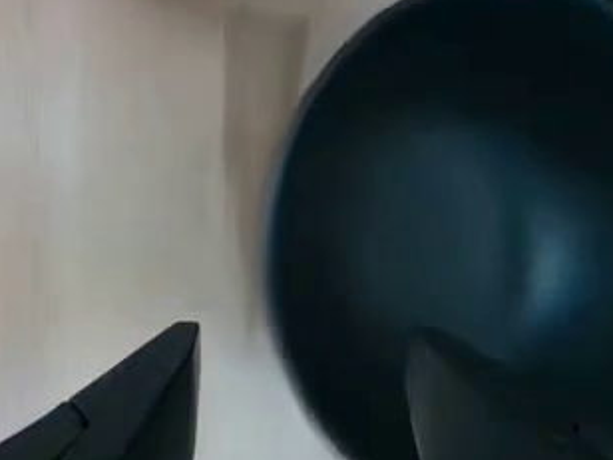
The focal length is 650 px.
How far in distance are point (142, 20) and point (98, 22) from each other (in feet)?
0.048

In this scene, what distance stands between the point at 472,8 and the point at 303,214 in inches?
3.19

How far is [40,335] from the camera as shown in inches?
8.22

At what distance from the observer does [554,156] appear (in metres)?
0.238

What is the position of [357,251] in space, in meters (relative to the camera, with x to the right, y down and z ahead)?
(0.017, 0.008, 0.231)

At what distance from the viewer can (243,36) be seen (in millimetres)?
231

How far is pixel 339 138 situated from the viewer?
0.219 m

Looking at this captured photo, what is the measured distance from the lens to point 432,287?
243 mm

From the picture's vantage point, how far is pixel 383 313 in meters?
0.235

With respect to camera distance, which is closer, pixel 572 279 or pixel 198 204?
pixel 198 204

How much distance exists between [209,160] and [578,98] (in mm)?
125

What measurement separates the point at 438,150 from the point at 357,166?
33 mm

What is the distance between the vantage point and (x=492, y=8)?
197 mm

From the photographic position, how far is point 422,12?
0.192 m

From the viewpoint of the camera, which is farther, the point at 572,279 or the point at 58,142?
the point at 572,279

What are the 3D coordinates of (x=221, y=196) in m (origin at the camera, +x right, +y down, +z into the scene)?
(-0.031, -0.012, 0.229)

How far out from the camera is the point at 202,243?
227 millimetres

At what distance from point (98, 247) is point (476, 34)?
0.460ft

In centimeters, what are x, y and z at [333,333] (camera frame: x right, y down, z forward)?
(0.9, 3.6, 22.2)

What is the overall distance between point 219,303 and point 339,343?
1.76 inches

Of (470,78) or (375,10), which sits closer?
(470,78)
